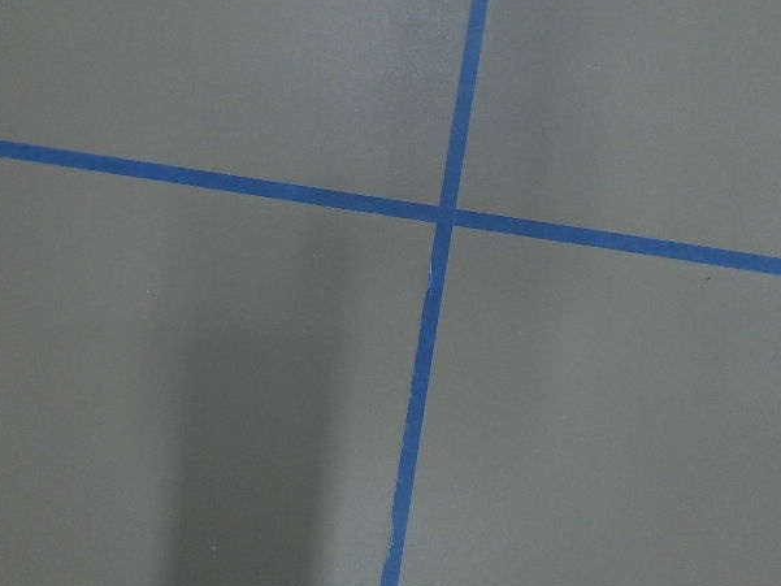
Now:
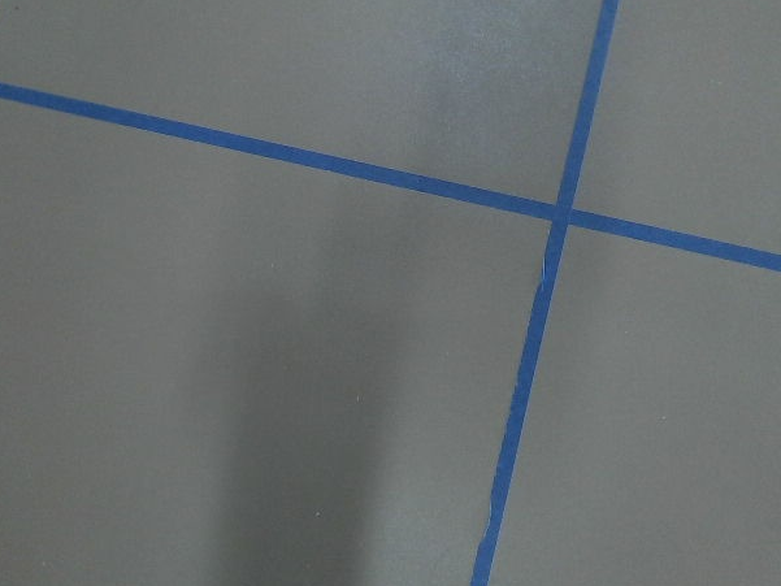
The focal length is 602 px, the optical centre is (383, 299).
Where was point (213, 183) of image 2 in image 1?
[79, 208]
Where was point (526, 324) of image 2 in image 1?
[417, 332]
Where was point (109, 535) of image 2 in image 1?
out of view
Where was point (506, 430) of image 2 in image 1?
[403, 443]
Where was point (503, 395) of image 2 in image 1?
[398, 407]
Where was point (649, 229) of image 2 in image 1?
[535, 225]
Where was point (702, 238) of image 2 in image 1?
[589, 231]
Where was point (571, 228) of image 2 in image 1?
[455, 228]
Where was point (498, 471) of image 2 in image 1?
[398, 485]
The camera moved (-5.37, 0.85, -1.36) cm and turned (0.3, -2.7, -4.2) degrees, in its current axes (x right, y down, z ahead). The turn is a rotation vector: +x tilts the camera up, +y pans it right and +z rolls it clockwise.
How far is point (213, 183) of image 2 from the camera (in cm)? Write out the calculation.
Same point in image 1: (79, 208)
Lens distortion: small
Without the rotation = (79, 208) rotated by (-0.3, 2.7, 4.2) degrees = (121, 193)
Disparity in x = 121 - 213 = -92 px
Pixels from centre = 121 - 383 = -262 px
Depth = (focal length × move right - pixels from centre × move ahead) / disparity = (602 × (-5.37) - (-262) × (-1.36)) / (-92) = (-3232.74 - 356.32) / (-92) = -3589.06 / (-92) = 39.0 cm
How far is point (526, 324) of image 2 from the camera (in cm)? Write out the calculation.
Same point in image 1: (417, 332)
Lens distortion: small
Without the rotation = (417, 332) rotated by (-0.3, 2.7, 4.2) degrees = (443, 339)
Disparity in x = 443 - 526 = -83 px
Pixels from centre = 443 - 383 = 60 px
Depth = (focal length × move right - pixels from centre × move ahead) / disparity = (602 × (-5.37) - 60 × (-1.36)) / (-83) = (-3232.74 - (-81.6)) / (-83) = -3151.14 / (-83) = 38.0 cm
